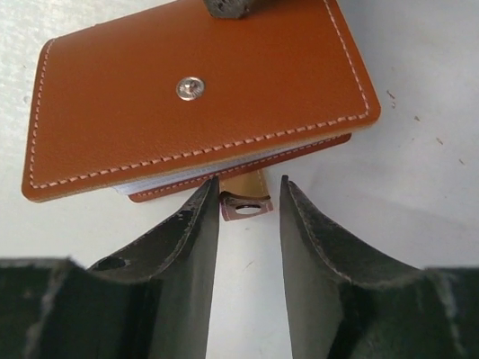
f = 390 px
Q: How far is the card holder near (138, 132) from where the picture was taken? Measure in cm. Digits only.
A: 11.7
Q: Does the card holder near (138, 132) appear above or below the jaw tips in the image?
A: above
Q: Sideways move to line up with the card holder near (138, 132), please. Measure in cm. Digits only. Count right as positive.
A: -3.3
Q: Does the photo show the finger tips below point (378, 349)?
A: no
